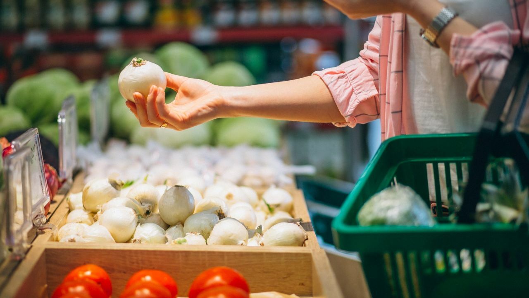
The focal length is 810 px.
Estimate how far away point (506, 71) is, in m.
1.126
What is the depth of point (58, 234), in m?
1.403
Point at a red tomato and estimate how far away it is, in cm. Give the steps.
Position in the image: (155, 278)
Edge pixels: (132, 275), (177, 286)
Apparent size = √((177 − 132)² + (286 − 275)²) = 46 px
True size ≈ 6.9 cm
Depth = focal length × true size / apparent size = 810 × 6.9 / 46 = 121.5 cm
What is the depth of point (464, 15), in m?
1.177
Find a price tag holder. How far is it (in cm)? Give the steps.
Position in the image: (34, 170)
Edge pixels: (28, 130), (43, 215)
Apparent size = √((43 − 28)² + (215 − 130)²) = 86 px
True size ≈ 14.7 cm
Depth = focal length × true size / apparent size = 810 × 14.7 / 86 = 138.5 cm
